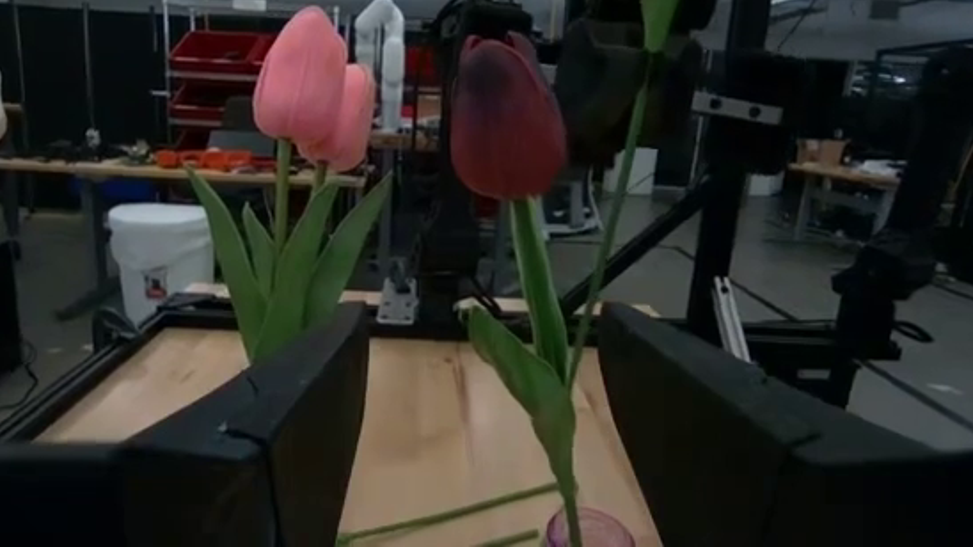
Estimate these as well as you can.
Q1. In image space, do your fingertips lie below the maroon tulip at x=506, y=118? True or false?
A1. True

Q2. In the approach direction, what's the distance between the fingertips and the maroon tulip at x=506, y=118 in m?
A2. Approximately 0.06 m

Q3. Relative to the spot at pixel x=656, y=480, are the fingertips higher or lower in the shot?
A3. Higher

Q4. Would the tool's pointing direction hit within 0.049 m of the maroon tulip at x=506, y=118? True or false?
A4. True

